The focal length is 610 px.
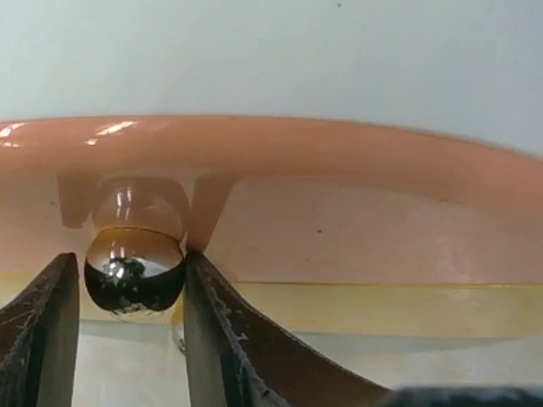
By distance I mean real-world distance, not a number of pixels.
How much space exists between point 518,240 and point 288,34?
6.2 centimetres

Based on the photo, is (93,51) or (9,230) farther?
(9,230)

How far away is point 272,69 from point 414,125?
2.4cm

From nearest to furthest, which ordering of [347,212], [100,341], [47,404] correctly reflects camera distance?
[47,404]
[347,212]
[100,341]

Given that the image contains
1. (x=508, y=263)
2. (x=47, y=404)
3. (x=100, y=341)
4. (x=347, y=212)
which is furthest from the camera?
(x=100, y=341)

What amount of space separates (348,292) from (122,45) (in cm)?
9.6

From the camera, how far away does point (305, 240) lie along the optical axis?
135 mm

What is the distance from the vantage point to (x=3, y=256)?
0.155 meters

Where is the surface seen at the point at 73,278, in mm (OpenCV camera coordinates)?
(-43, 16, 127)

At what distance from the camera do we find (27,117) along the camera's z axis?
0.100 meters

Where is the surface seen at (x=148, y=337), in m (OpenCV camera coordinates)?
(-0.070, 0.076, 0.340)

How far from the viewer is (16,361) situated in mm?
79

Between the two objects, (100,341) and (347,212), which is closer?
(347,212)

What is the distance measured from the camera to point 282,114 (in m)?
0.099

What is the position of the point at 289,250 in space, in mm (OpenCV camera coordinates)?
(3, 11, 141)

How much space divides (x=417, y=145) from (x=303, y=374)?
4.2 cm

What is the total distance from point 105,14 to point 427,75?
56mm

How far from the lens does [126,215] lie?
0.402 feet

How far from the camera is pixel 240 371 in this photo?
82mm

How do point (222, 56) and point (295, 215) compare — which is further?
point (295, 215)

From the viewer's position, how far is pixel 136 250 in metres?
0.128

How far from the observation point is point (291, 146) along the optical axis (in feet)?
0.328
